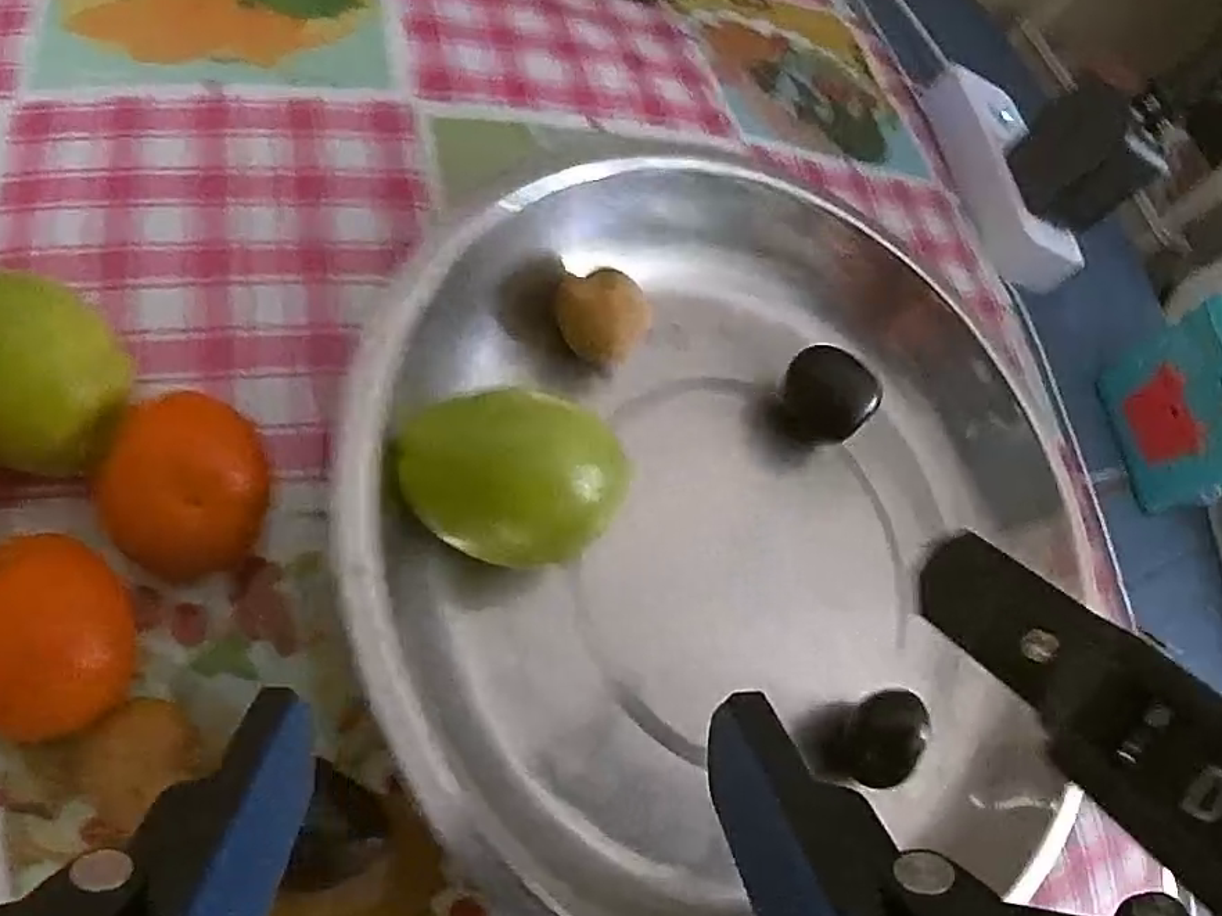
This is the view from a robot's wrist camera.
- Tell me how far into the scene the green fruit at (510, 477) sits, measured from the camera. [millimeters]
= 171
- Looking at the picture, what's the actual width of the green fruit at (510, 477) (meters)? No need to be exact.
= 0.05
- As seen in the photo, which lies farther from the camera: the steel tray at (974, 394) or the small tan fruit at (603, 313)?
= steel tray
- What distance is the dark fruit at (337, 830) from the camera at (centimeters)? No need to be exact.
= 15
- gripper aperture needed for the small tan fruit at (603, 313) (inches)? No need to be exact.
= 1
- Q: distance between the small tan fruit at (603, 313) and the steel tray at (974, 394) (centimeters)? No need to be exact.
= 14
